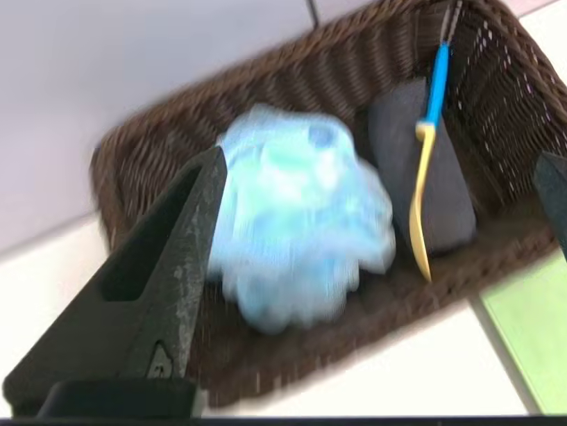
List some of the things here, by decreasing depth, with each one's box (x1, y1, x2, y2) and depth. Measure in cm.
1. blue and yellow fork: [409, 1, 462, 281], 31.4 cm
2. dark gray pouch: [368, 79, 476, 256], 30.0 cm
3. light blue plastic bag: [208, 106, 395, 333], 25.3 cm

